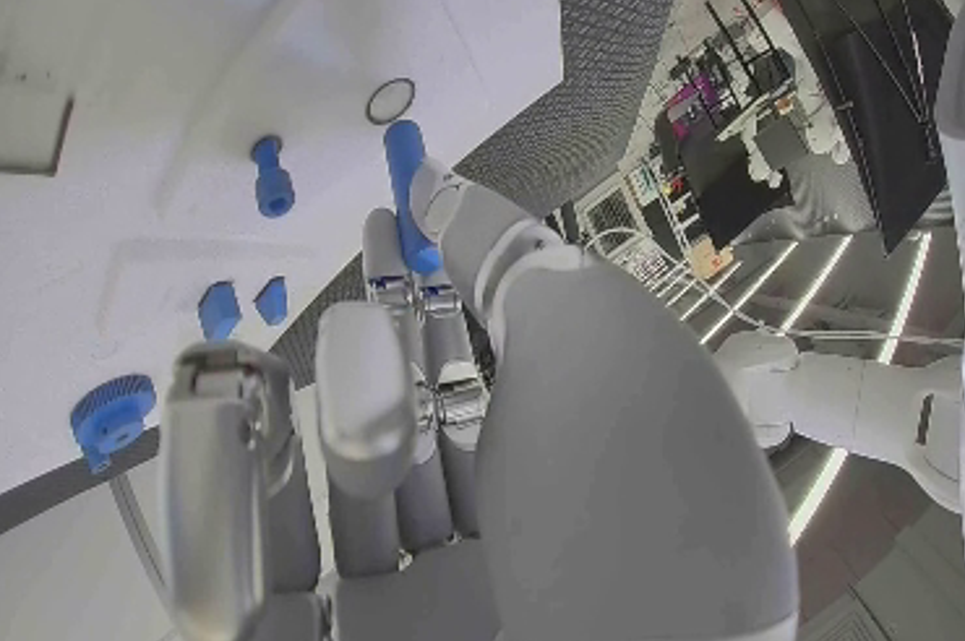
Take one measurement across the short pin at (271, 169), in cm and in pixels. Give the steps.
Real size ≈ 2.5 cm
Opposite edges: (268, 136), (277, 216)
Apparent size = √((277 − 268)² + (216 − 136)²) = 81 px
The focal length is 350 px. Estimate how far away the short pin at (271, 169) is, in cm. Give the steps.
Depth = focal length × real size / apparent size = 350 × 2.5 / 81 = 10.8 cm
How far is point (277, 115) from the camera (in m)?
0.097
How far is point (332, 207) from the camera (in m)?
0.168
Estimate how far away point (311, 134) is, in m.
0.115
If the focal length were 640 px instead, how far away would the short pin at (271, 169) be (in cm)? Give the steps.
Depth = focal length × real size / apparent size = 640 × 2.5 / 81 = 19.8 cm
